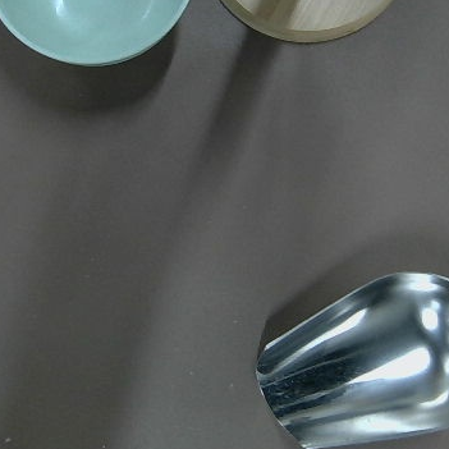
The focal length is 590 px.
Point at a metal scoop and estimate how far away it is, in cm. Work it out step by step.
Location: (399, 360)
Opposite edges: (410, 272), (435, 430)
Apparent size = sqrt((435 - 410)^2 + (430 - 272)^2) = 160 px
True size ≈ 9.6 cm
Depth = focal length * true size / apparent size = 590 * 9.6 / 160 = 35.4 cm
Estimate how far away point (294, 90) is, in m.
0.414
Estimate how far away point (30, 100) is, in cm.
41.7
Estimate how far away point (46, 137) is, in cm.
41.3
